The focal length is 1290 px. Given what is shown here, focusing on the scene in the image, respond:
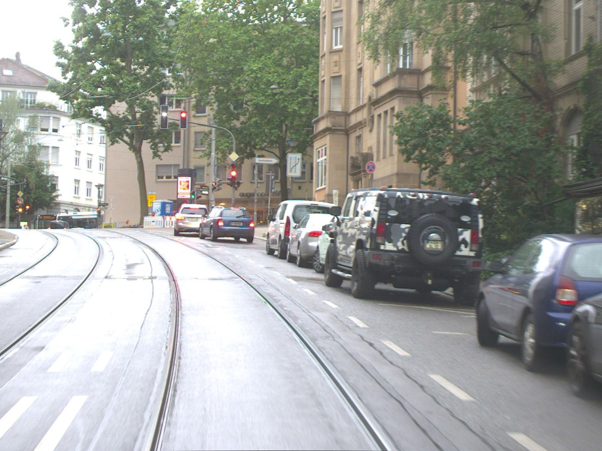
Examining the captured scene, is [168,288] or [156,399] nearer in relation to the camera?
[156,399]

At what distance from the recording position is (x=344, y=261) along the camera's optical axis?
25.0 meters

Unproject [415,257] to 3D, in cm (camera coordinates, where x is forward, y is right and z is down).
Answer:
(2148, 191, 53)

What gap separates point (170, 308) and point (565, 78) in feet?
70.5

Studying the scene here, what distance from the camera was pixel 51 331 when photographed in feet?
49.4

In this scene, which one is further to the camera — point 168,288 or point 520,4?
point 520,4

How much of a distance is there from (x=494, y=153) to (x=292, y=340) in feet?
49.3

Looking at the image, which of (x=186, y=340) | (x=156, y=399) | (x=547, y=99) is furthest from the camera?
(x=547, y=99)

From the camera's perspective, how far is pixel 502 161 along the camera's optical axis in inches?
1112

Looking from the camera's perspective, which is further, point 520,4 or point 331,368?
point 520,4

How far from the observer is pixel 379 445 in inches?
320

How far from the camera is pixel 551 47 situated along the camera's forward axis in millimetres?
32178

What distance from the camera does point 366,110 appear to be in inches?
2497

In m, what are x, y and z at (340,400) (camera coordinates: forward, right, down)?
(10.02, 0.31, 1.35)

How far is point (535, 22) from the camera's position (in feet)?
101

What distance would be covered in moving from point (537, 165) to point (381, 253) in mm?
7906

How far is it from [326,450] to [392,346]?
20.6 ft

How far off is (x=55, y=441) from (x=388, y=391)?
337 cm

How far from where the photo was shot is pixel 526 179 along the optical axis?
30820mm

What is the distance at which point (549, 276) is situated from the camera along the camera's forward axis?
1256cm

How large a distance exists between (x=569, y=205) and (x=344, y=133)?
33756 mm

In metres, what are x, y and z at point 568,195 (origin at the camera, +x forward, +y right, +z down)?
(31.71, 6.55, -0.71)

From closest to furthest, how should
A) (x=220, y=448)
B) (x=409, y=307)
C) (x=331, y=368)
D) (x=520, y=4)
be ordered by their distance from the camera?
(x=220, y=448)
(x=331, y=368)
(x=409, y=307)
(x=520, y=4)
